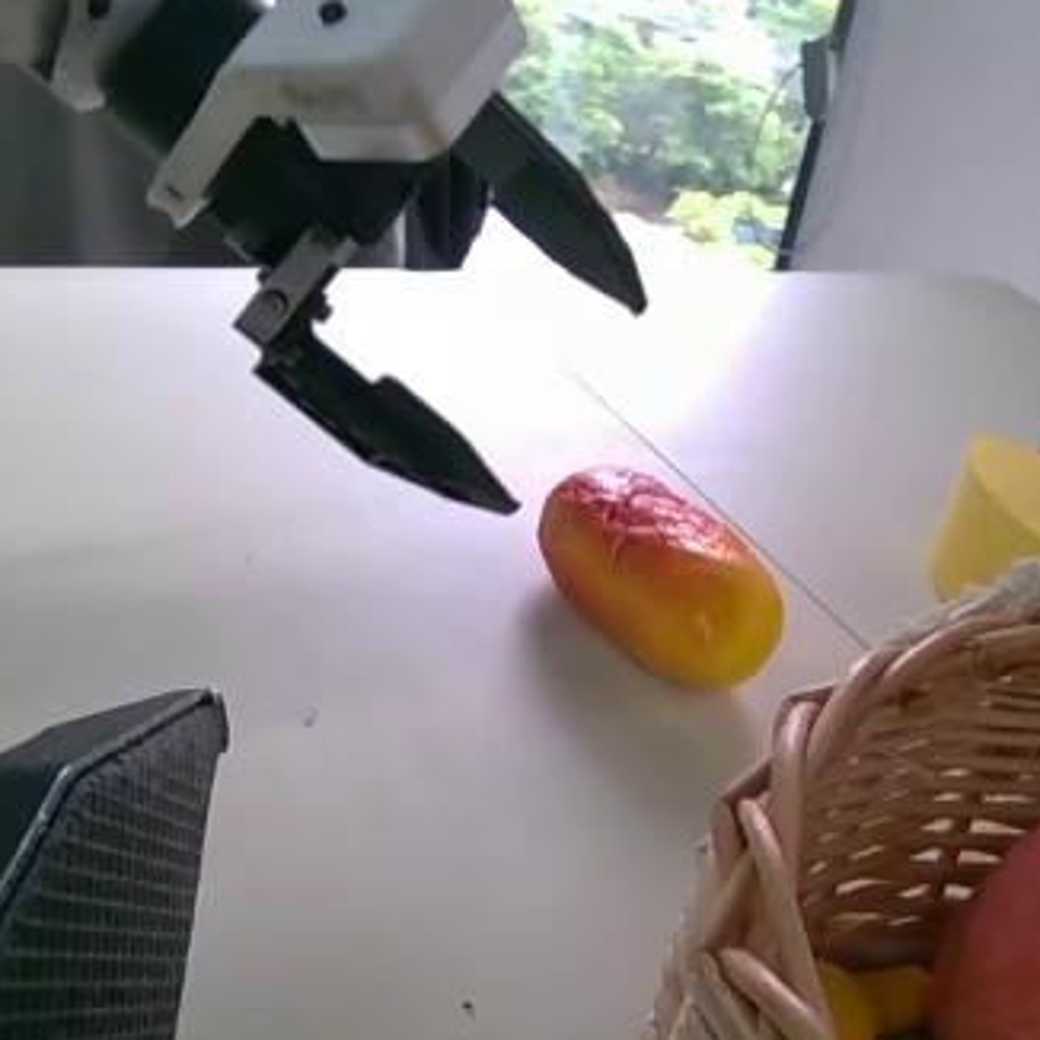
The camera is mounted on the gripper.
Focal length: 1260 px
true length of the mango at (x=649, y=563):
9.1 centimetres.
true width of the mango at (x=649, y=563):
5.3 centimetres.
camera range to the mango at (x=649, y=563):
39.8 centimetres.
